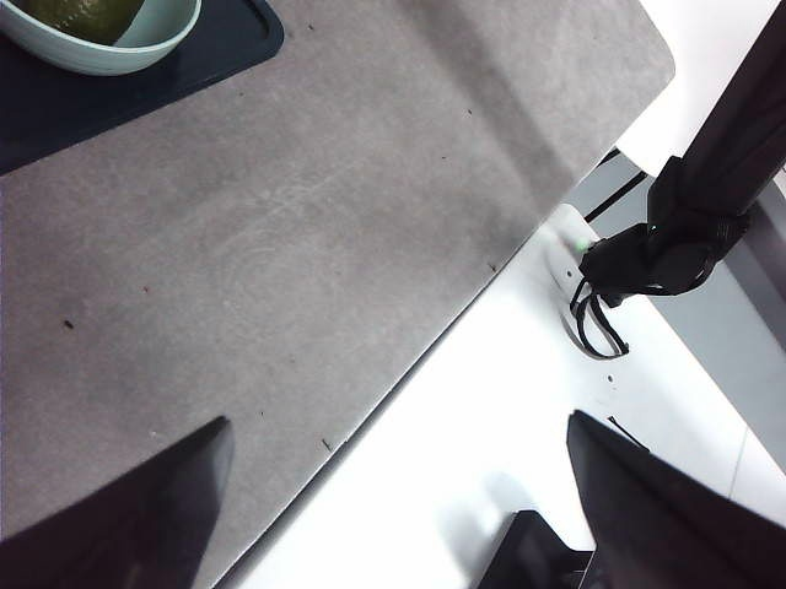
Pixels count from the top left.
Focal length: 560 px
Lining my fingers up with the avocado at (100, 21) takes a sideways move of 0.185 metres to the left.
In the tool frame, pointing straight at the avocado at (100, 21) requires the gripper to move up.
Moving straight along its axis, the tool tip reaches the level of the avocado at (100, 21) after 0.272 metres.
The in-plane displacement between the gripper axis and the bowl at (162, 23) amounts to 0.155 metres to the left and 0.109 metres up.
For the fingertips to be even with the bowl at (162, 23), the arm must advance 0.294 metres.
